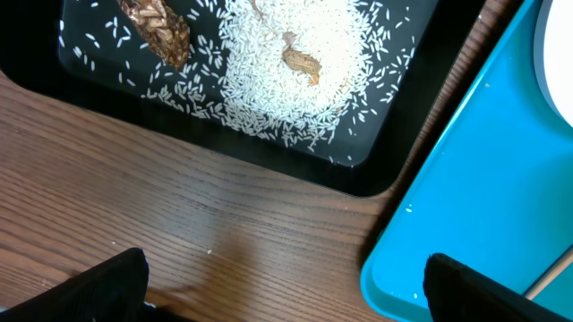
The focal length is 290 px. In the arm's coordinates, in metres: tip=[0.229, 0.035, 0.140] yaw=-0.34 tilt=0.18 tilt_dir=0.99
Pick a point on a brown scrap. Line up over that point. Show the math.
Brown scrap: pixel (162, 28)
Going straight down, the gripper lands at: (279, 162)
Gap right in the picture ≈ -0.073 m
Gap up in the picture ≈ 0.088 m
Picture right, in the arm's axes = (cos(yaw), sin(yaw)) = (cos(-0.34), sin(-0.34)) = (0.943, -0.333)
Picture up, in the arm's axes = (-sin(yaw), cos(yaw)) = (0.333, 0.943)
Move = gap right · picture right + gap up · picture up = -0.073 · (0.943, -0.333) + 0.088 · (0.333, 0.943) = (-0.040, 0.107) m
New position = tip + move = (0.229, 0.035) + (-0.040, 0.107) = (0.189, 0.142) m
Distance to move = √((-0.040)² + 0.107²) = 0.114 m
Lined up before moving (within 0.02 m)? 0.114 ≥ 0.02, so no
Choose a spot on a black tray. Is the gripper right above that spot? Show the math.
Black tray: pixel (38, 70)
Going straight down, the gripper lands at: (279, 162)
Gap right in the picture ≈ -0.161 m
Gap up in the picture ≈ 0.062 m
Picture right, in the arm's axes = (cos(yaw), sin(yaw)) = (cos(-0.34), sin(-0.34)) = (0.943, -0.333)
Picture up, in the arm's axes = (-sin(yaw), cos(yaw)) = (0.333, 0.943)
Move = gap right · picture right + gap up · picture up = -0.161 · (0.943, -0.333) + 0.062 · (0.333, 0.943) = (-0.131, 0.112) m
New position = tip + move = (0.229, 0.035) + (-0.131, 0.112) = (0.098, 0.147) m
Distance to move = √((-0.131)² + 0.112²) = 0.172 m
Lined up (within 0.02 m)? 0.172 ≥ 0.02, so no
